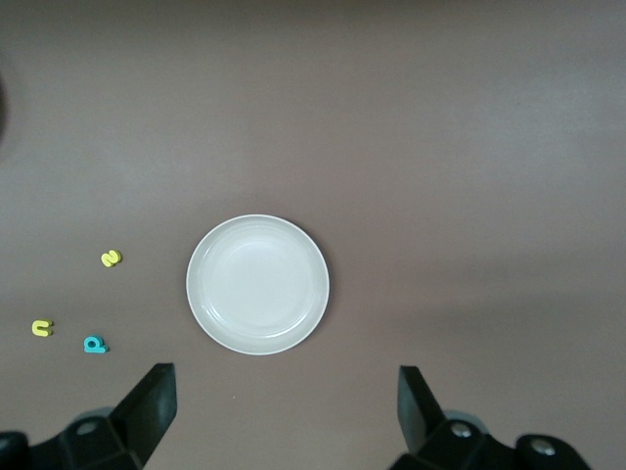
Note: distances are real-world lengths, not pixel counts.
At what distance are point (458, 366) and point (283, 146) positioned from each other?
0.404m

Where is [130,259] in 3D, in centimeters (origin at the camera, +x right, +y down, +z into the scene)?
(-27.0, 3.4, 54.9)

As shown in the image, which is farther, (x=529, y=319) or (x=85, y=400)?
(x=85, y=400)

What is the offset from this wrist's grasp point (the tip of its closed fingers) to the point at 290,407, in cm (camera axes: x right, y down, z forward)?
(-2.6, 19.6, 40.0)

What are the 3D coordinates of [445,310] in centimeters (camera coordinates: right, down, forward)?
(18.6, 10.6, 54.1)

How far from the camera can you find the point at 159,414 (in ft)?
0.439

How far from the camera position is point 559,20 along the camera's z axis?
50.0 centimetres

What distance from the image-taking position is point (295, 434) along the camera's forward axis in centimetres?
56.8

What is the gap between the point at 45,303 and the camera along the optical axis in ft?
1.838

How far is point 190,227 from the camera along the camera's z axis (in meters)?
0.542

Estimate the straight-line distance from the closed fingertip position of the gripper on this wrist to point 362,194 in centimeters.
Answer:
39.2

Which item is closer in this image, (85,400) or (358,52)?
(358,52)

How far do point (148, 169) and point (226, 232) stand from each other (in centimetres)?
14.5

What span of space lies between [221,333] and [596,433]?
56.7 centimetres

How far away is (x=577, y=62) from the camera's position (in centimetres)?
50.4

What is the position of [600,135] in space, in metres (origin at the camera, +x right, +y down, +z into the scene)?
(0.389, -0.138, 0.512)

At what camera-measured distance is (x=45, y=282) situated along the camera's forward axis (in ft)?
1.827

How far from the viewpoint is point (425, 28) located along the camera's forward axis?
0.505 meters

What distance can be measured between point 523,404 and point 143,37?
29.68 inches

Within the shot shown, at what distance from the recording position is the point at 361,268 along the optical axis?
53.9 cm

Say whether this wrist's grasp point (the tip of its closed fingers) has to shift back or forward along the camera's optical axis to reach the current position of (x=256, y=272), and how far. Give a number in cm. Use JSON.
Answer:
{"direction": "forward", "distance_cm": 37.6}

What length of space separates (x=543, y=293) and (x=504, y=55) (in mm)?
334

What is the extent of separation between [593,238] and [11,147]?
0.837 m

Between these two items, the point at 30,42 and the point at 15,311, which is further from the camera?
the point at 15,311

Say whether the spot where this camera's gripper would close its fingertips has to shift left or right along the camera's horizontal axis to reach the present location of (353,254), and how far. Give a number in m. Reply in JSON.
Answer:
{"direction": "right", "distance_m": 0.065}
